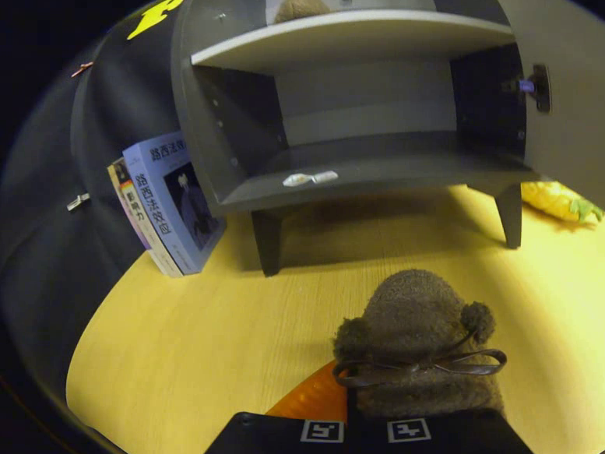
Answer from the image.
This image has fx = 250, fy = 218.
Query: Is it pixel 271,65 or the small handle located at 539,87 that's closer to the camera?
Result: The small handle located at 539,87.
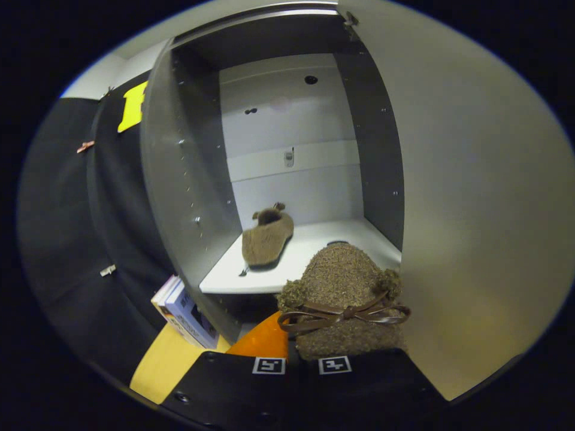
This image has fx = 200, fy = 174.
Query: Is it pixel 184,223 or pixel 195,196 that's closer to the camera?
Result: Pixel 184,223.
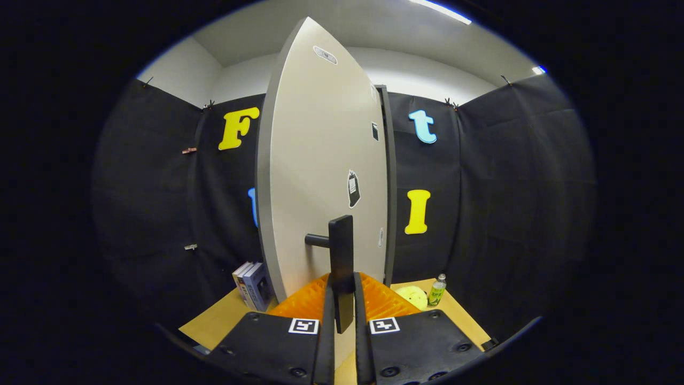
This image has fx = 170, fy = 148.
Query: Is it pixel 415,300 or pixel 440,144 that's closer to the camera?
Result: Pixel 415,300.
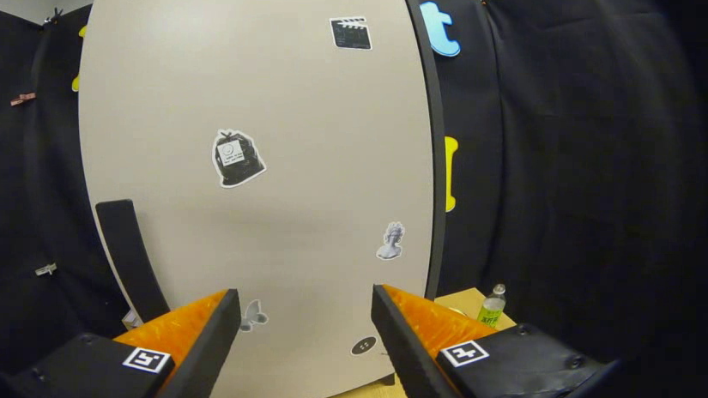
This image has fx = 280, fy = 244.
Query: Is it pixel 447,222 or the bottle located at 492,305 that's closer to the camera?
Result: The bottle located at 492,305.
